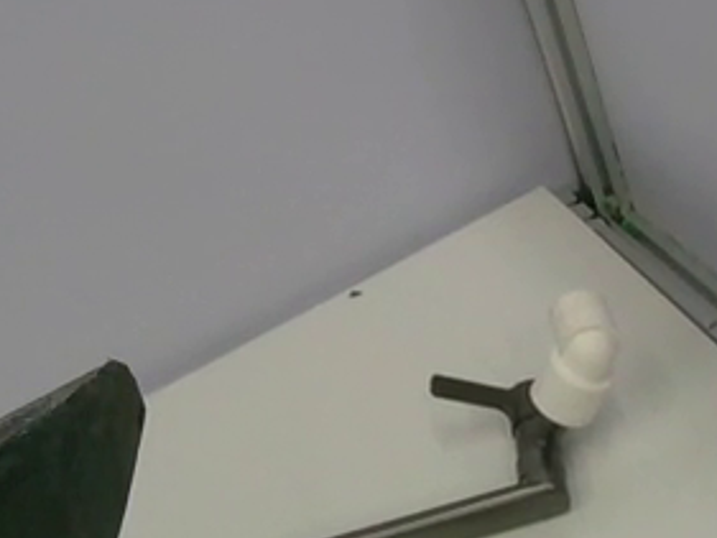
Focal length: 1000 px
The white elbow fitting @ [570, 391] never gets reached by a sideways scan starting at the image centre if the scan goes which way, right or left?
left
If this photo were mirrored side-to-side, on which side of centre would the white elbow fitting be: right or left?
left
